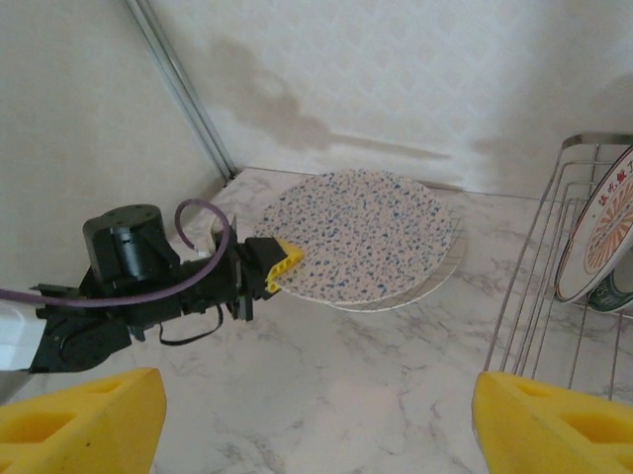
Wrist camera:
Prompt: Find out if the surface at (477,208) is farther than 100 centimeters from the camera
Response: nope

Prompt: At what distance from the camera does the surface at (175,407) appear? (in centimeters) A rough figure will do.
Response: 50 centimeters

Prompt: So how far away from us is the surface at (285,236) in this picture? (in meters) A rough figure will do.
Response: 0.52 meters

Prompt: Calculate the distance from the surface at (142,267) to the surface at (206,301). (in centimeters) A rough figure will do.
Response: 8 centimeters

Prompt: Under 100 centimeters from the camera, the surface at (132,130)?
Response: yep

